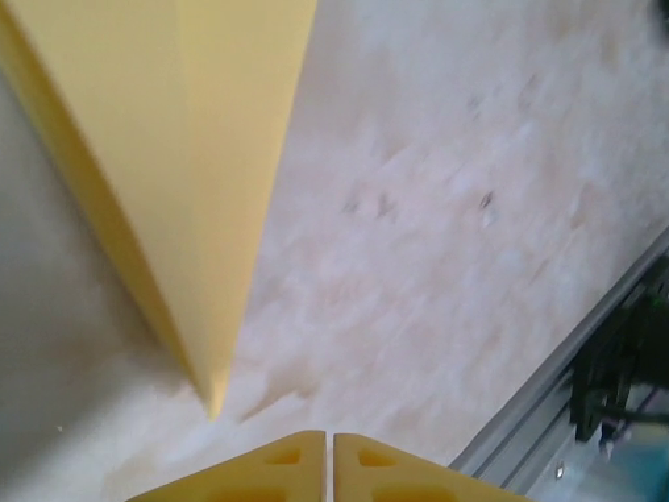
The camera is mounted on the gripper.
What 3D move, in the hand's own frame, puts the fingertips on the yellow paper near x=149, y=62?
Left 3.3 cm, then up 6.4 cm, then forward 3.0 cm.
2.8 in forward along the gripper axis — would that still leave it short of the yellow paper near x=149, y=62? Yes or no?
No.
